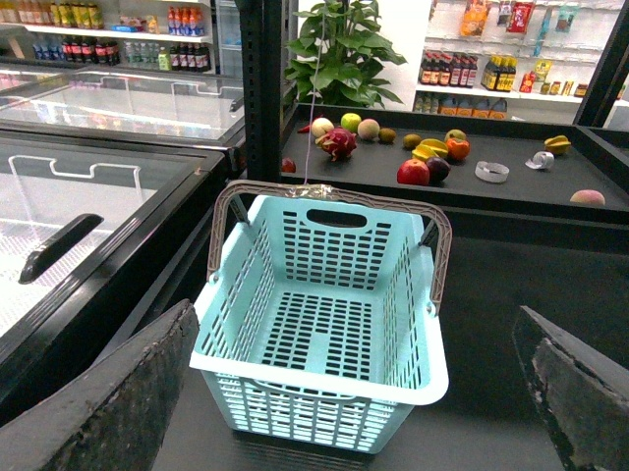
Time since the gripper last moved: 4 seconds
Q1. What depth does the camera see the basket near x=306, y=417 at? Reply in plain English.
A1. Seen from the camera, the basket near x=306, y=417 lies at a depth of 46.2 centimeters.

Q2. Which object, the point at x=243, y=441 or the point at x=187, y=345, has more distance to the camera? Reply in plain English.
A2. In terms of distance to the camera, between the point at x=243, y=441 and the point at x=187, y=345 the larger belongs to the point at x=243, y=441.

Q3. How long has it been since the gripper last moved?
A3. 4 seconds

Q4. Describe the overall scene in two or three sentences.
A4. A shop-like setting shows a light blue perforated basket with a brownish handle on a dark floor or surface. Behind it, assorted fruit sits on a dark counter, with shelves of bottles and packages and a leafy green plant further back. Chest freezers with glass tops line the left side, and grey gripper fingers reach in from the lower corners.

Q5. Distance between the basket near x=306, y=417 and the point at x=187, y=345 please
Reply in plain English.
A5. The vector from the basket near x=306, y=417 to the point at x=187, y=345 has a length of 41.0 centimeters.

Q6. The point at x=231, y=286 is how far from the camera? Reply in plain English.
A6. Along the camera's viewing axis, the point at x=231, y=286 is 54.6 centimeters out.

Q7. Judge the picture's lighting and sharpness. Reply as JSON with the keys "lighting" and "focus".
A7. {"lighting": "bright background, dark foreground surfaces", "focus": "mostly sharp"}

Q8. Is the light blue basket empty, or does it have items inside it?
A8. It is empty.

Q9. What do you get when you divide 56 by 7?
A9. Dividing 56 by 7 gives 8.

